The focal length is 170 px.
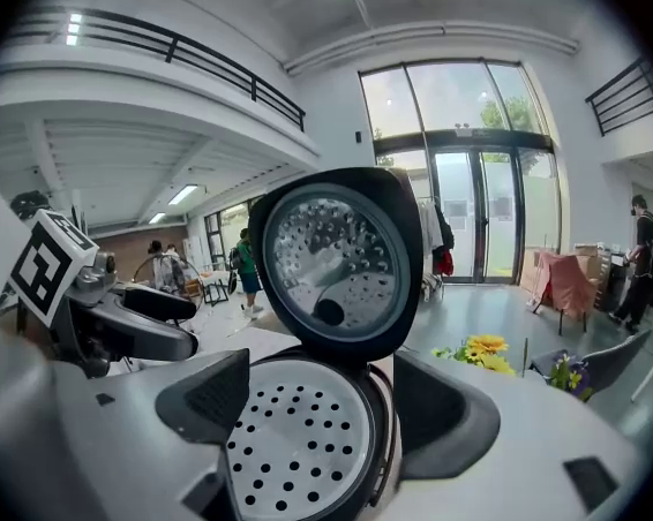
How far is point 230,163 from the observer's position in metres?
2.675

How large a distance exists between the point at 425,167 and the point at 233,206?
4.803 metres

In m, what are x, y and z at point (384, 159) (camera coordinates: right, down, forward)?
(1.051, -1.815, 2.847)

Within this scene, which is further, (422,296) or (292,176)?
(292,176)

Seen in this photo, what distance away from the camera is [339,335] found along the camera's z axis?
0.256 meters

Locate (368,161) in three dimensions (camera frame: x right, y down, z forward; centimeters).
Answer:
(73.4, -170.8, 278.9)

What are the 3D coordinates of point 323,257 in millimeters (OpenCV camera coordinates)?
(-4, -4, 239)

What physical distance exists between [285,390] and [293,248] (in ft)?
0.766

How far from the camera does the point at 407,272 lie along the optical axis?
0.176 meters

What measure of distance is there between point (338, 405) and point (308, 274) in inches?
7.92

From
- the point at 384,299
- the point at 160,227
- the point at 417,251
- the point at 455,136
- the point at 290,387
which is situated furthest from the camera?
the point at 160,227

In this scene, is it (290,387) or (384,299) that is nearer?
(384,299)

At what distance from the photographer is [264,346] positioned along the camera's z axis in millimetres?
599

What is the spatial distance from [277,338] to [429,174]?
3310mm

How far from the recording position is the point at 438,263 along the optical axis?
8.264 feet

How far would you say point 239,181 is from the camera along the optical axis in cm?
373.7

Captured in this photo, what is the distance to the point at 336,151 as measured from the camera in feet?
9.654

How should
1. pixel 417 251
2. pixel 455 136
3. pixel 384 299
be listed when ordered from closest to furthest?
pixel 417 251 < pixel 384 299 < pixel 455 136

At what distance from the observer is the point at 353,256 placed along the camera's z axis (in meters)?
0.214

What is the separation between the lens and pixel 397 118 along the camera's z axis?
2569 millimetres

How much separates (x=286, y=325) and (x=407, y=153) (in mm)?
3451

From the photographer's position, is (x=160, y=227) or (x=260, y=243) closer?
(x=260, y=243)

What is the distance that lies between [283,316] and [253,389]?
5.54 inches
